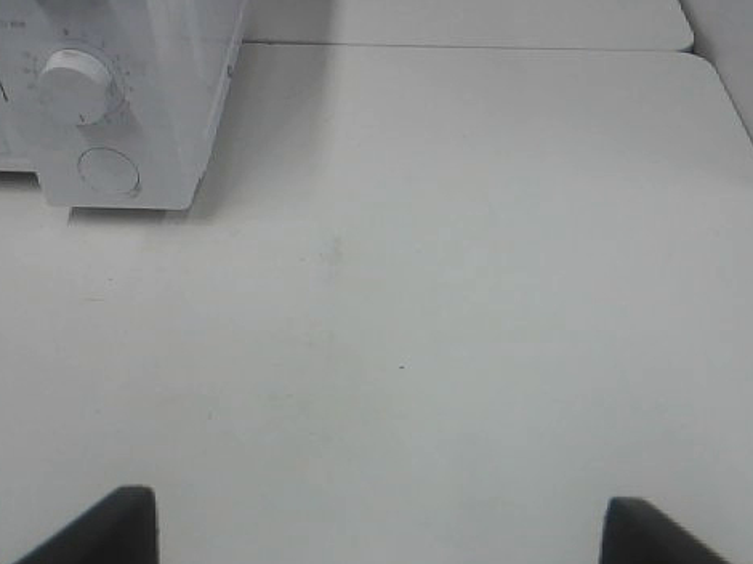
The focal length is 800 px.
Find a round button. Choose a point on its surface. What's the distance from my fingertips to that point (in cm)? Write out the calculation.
Where the fingertips would meet: pixel (388, 548), depth ≈ 12.0 cm
Round button: pixel (77, 92), depth ≈ 43.2 cm
Ahead = object depth − fingertip depth = 43.2 − 12.0 = 31.2 cm
Right of the fingertips ≈ -16.5 cm
Down from the fingertips ≈ -16.4 cm
Straight-line distance = √(ahead² + right² + down²) = √(31.2² + (-16.5)² + (-16.4)²) = 38.9 cm
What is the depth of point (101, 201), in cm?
50.4
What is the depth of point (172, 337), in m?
0.46
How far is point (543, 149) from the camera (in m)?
0.58
